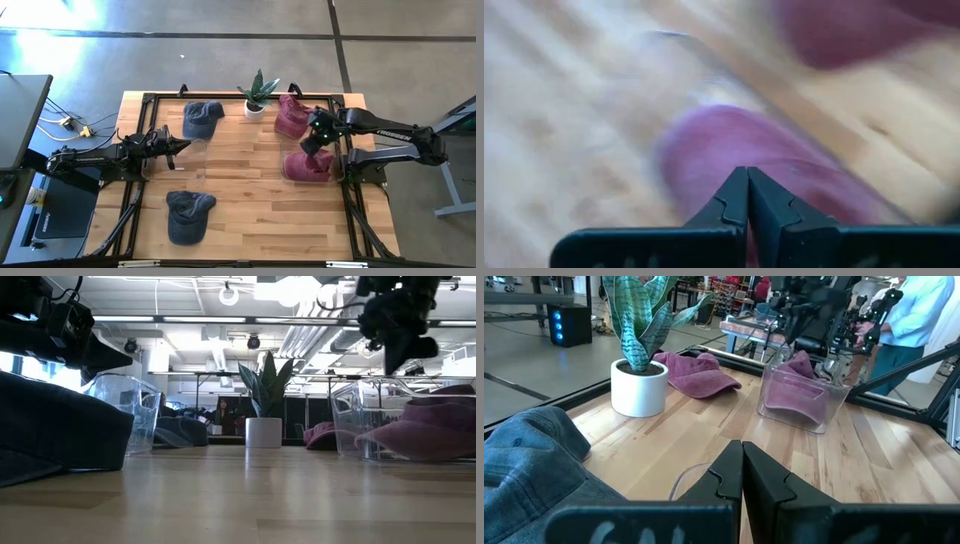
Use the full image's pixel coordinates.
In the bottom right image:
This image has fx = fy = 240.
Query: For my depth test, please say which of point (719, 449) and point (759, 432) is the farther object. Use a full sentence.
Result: Of the pair point (719, 449) and point (759, 432), the one farther out is point (759, 432).
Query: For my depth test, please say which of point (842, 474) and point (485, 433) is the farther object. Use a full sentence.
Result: Of the pair point (842, 474) and point (485, 433), the one farther out is point (842, 474).
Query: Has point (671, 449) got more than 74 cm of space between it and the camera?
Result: no
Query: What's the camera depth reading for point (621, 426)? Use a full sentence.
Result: As far as I can tell, point (621, 426) is 39.0 cm from the camera.
